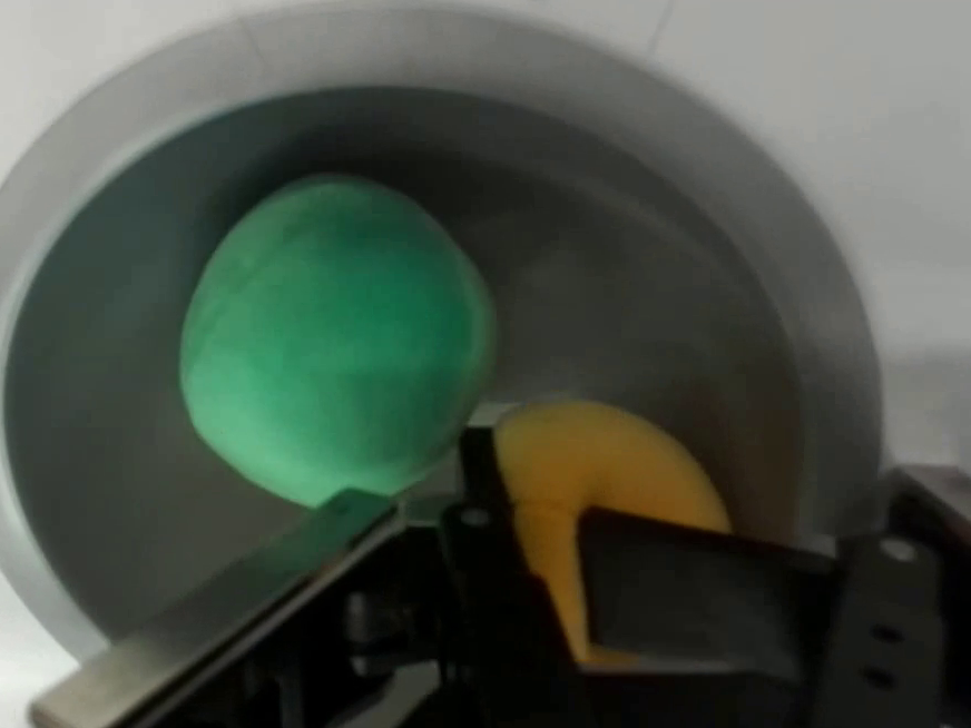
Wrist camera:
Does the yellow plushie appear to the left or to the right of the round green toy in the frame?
Right
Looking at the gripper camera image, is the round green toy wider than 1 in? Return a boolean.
True
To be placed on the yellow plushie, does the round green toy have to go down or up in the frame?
Down
